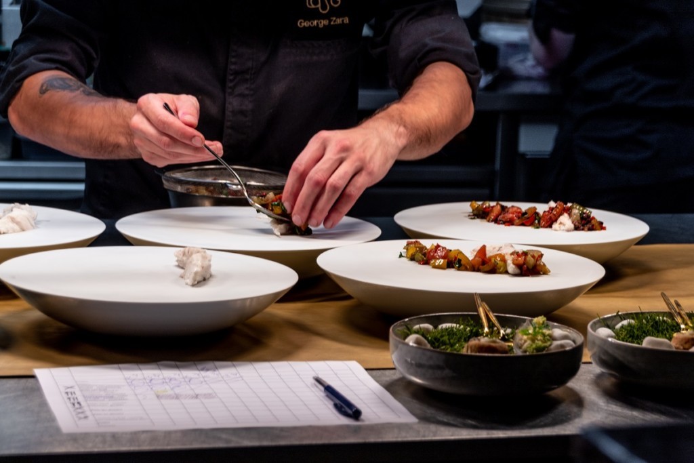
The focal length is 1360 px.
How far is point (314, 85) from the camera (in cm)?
215.1
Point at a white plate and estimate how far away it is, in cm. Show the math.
Pixel: (453, 285)
Endpoints: (326, 272), (595, 283)
Size in the image = √((595 - 326)² + (283 - 272)²) = 269 px
True size ≈ 26.3 cm
Distance = focal length × true size / size in the image = 1360 × 26.3 / 269 = 133.0 cm
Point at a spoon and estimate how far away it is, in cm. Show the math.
Pixel: (237, 178)
Endpoints: (164, 104), (284, 222)
Size in the image = √((284 - 164)² + (222 - 104)²) = 168 px
True size ≈ 20.0 cm
Distance = focal length × true size / size in the image = 1360 × 20.0 / 168 = 161.9 cm
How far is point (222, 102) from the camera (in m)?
2.10
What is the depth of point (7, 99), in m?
2.00
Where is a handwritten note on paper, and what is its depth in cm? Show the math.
Pixel: (211, 397)
Endpoints: (45, 394), (414, 419)
Size in the image = √((414 - 45)² + (419 - 394)²) = 370 px
True size ≈ 30.6 cm
Distance = focal length × true size / size in the image = 1360 × 30.6 / 370 = 112.5 cm
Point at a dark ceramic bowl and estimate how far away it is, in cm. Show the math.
Pixel: (483, 364)
Endpoints: (392, 354), (577, 371)
Size in the image = √((577 - 392)² + (371 - 354)²) = 186 px
True size ≈ 15.0 cm
Distance = focal length × true size / size in the image = 1360 × 15.0 / 186 = 109.7 cm
